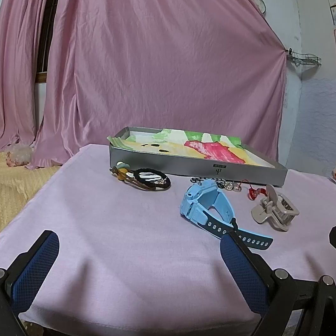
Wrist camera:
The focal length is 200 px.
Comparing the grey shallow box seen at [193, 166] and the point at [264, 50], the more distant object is the point at [264, 50].
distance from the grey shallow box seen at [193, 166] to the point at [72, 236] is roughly 21.6 cm
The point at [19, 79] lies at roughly 99.5 cm from the camera.
